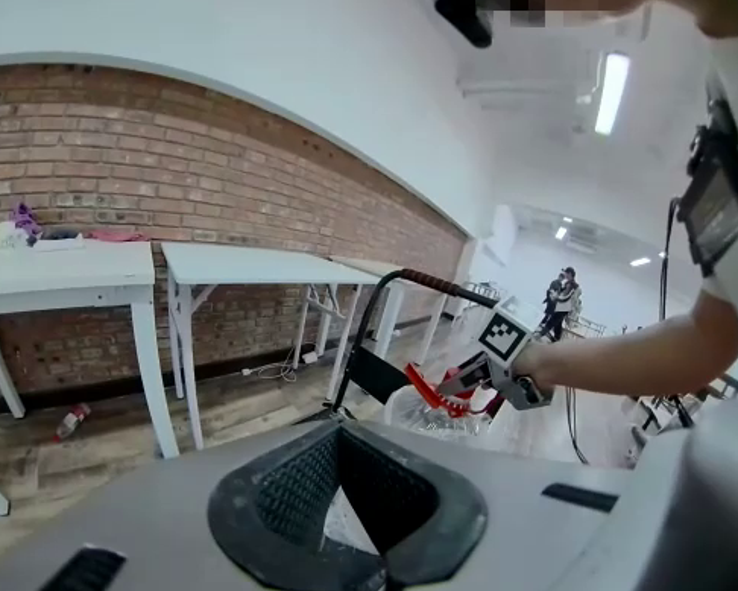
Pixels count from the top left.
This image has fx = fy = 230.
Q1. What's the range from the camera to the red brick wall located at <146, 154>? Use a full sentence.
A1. In this image, the depth of the red brick wall located at <146, 154> is roughly 56.2cm.

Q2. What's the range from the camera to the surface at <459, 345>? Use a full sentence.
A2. In this image, the depth of the surface at <459, 345> is roughly 271.6cm.

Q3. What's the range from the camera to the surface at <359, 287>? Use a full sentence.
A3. In this image, the depth of the surface at <359, 287> is roughly 107.0cm.

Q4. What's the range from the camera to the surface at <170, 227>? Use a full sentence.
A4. In this image, the depth of the surface at <170, 227> is roughly 73.0cm.

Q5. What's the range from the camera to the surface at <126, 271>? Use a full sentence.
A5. In this image, the depth of the surface at <126, 271> is roughly 31.4cm.

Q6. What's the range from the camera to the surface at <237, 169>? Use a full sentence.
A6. In this image, the depth of the surface at <237, 169> is roughly 88.1cm.

